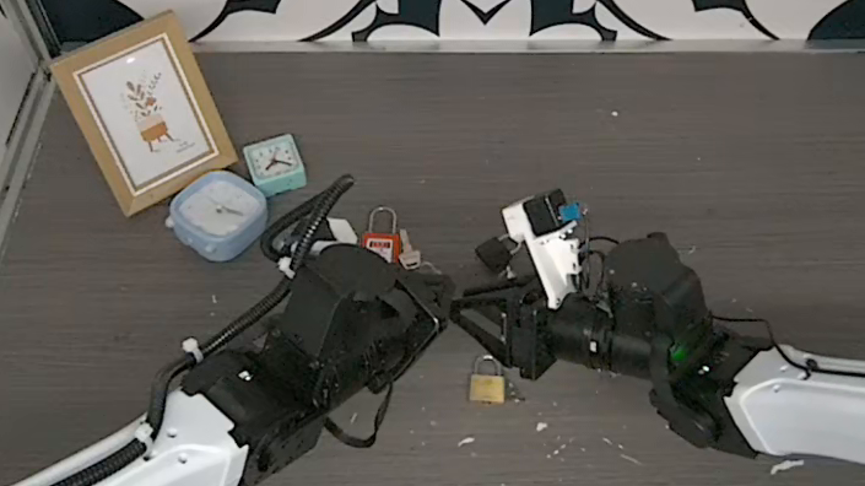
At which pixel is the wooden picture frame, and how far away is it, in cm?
(150, 118), 104.8 cm
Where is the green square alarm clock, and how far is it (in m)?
(276, 165), 1.091 m
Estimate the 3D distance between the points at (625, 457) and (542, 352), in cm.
20.9
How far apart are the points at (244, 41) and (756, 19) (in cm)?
70.0
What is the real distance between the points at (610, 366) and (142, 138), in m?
0.591
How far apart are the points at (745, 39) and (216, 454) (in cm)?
97.4
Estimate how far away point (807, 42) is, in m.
1.293
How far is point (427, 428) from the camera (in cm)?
91.3
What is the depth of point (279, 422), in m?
0.594
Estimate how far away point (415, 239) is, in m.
1.044
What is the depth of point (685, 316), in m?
0.684
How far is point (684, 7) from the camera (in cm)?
124.2
